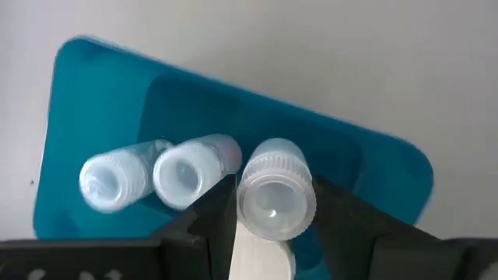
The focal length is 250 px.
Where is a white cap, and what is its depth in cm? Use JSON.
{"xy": [275, 193], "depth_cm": 9.3}
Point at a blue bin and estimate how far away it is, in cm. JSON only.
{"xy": [128, 100], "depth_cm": 17.7}
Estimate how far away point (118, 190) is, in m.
0.137
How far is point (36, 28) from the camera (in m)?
0.203
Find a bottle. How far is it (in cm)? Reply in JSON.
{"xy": [117, 171], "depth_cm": 13.5}
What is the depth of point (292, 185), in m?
0.091
